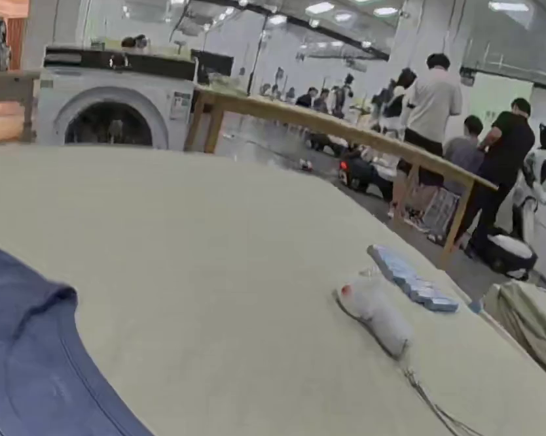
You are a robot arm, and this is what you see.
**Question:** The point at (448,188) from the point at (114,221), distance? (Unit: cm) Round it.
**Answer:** They're about 376 centimeters apart.

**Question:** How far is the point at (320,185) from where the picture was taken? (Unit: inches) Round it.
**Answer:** Close to 41 inches.

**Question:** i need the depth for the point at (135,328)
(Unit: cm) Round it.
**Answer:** Estimated at 30 centimeters.

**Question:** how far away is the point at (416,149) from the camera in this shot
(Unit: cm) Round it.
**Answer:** I'd say 190 centimeters.

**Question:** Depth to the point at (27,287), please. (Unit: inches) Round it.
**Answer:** 11 inches or so.

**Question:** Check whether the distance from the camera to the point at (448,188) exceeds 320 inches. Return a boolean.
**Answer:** false

